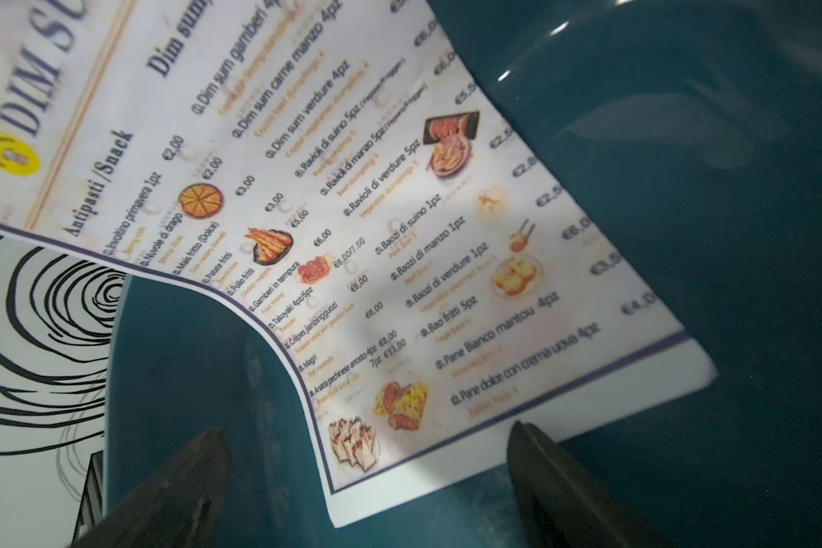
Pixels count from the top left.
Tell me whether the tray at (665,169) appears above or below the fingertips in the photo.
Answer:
above
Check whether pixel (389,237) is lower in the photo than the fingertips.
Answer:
no
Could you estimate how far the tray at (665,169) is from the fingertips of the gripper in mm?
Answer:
103
